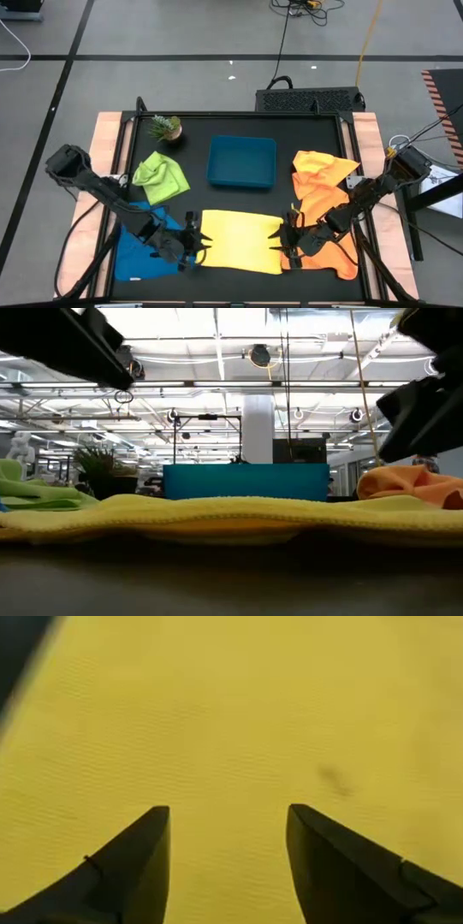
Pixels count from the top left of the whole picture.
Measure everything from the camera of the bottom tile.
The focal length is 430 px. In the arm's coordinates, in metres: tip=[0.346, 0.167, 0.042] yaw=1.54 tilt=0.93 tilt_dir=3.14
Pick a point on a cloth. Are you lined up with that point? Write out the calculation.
Cloth: at (292, 653)
Where the gripper would land, going straight down: (222, 879)
Offset right in the image: about 0.038 m
Offset up in the image: about 0.107 m
Image right, in the arm's axes = (cos(yaw), sin(yaw)) = (cos(1.54), sin(1.54)) = (0.031, 1.000)
Image up, in the arm's axes = (-sin(yaw), cos(yaw)) = (-1.000, 0.031)
Move = offset right * image right + offset up * image up = 0.038 * (0.031, 1.000) + 0.107 * (-1.000, 0.031) = (-0.106, 0.041) m
New position = tip + move = (0.346, 0.167) + (-0.106, 0.041) = (0.240, 0.208) m
Length of the move = sqrt((-0.106)^2 + 0.041^2) = 0.114 m
Lined up (within 0.02 m)? 0.114 >= 0.02, so no
